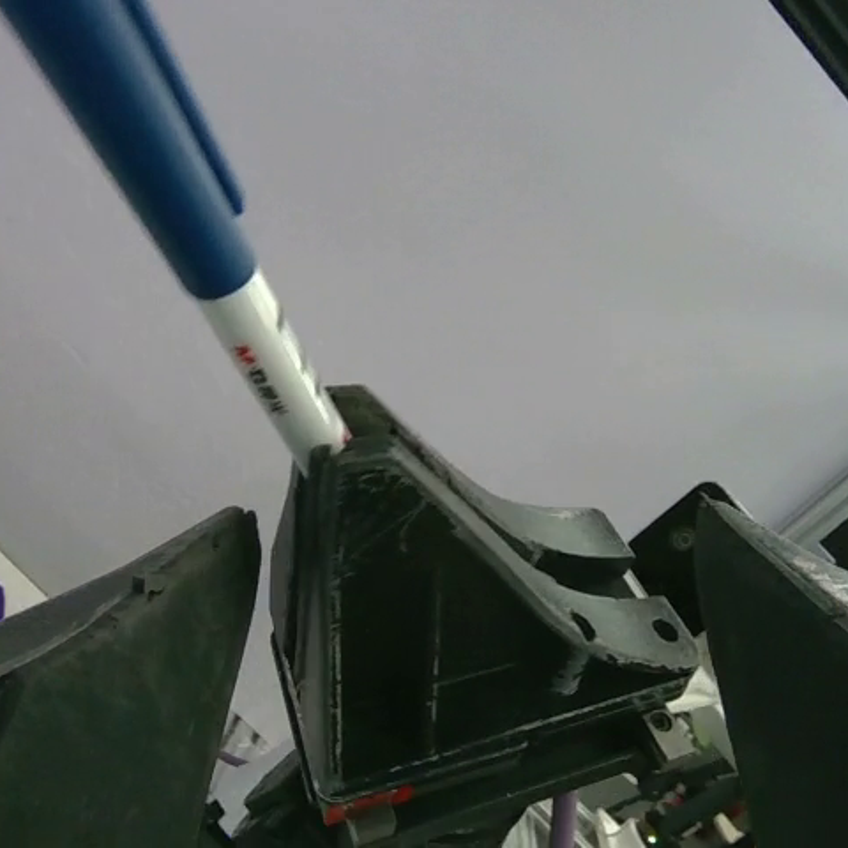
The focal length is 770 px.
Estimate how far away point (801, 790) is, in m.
0.099
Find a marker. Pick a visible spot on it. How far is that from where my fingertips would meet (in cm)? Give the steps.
Where the fingertips would meet: pixel (474, 522), depth: about 14.9 cm
Marker: pixel (94, 43), depth: about 7.9 cm
Forward = object depth - fingertip depth = 7.9 - 14.9 = -7.0 cm
Right of the fingertips: about -3.9 cm
Down from the fingertips: about -5.8 cm
Distance = sqrt(forward^2 + right^2 + down^2) = sqrt((-7.0)^2 + (-3.9)^2 + (-5.8)^2) = 9.9 cm
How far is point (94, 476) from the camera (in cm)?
80.5
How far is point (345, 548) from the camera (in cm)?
13.6
